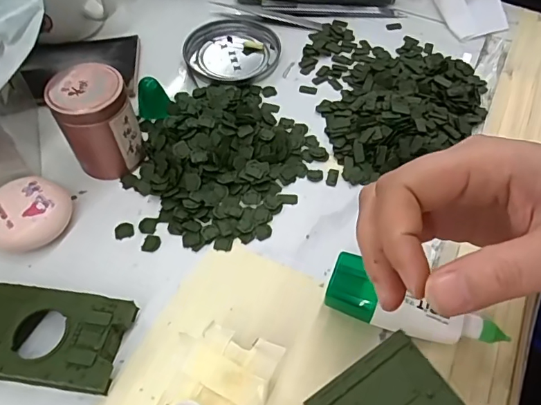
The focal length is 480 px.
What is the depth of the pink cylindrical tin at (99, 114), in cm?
31.0
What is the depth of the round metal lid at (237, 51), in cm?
40.9
